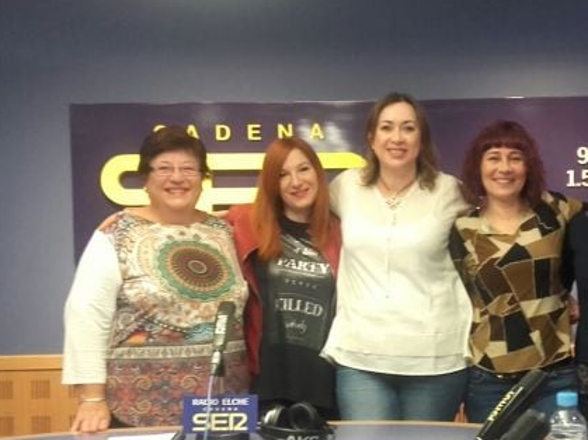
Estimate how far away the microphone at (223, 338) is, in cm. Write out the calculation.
Edges: (228, 301), (214, 375)
True size across the view ≈ 16.7 cm
Size in pixels = √((228 − 214)² + (375 − 301)²) = 75 px
Focal length ≈ 880 px
Distance = focal length × true size ÷ size in pixels = 880 × 16.7 ÷ 75 = 195.9 cm
